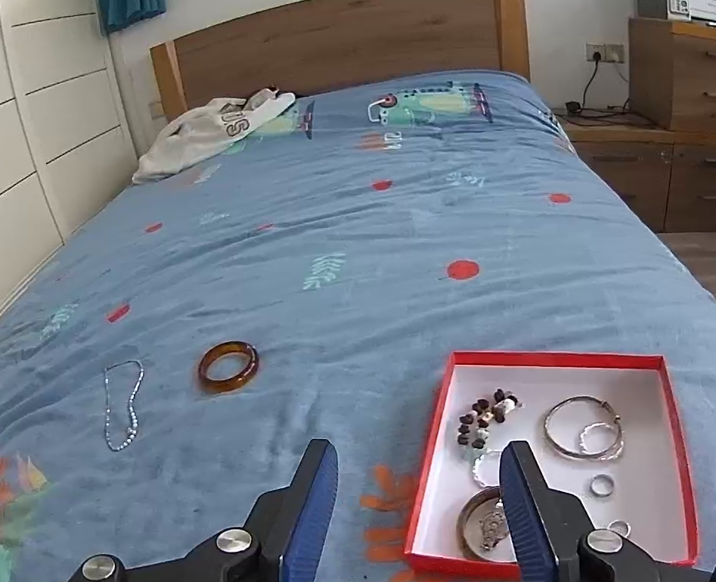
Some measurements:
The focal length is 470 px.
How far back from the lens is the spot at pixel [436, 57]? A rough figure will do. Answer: 165 centimetres
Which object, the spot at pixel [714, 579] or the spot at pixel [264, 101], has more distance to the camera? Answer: The spot at pixel [264, 101]
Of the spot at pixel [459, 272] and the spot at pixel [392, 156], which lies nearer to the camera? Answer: The spot at pixel [459, 272]
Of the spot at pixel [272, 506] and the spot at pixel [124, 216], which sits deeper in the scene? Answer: The spot at pixel [124, 216]
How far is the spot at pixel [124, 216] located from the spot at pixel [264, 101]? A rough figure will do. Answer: 64 centimetres
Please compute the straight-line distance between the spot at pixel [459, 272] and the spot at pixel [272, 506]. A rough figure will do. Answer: 55 centimetres
